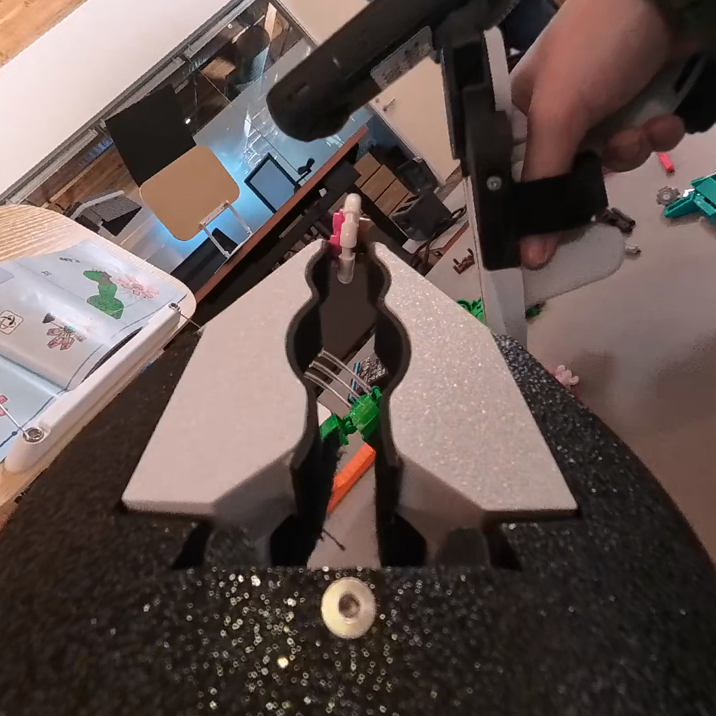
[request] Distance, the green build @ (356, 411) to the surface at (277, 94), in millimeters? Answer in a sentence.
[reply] The distance is about 169 millimetres.
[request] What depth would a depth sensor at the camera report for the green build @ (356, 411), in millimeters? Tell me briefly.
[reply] Maybe 264 millimetres.
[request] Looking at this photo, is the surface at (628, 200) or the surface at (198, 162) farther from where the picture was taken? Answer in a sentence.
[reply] The surface at (198, 162) is the more distant one.
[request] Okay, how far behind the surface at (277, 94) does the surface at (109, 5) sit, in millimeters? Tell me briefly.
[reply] Roughly 2935 millimetres.
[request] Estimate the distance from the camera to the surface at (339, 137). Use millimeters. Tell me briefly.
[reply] Around 3944 millimetres.
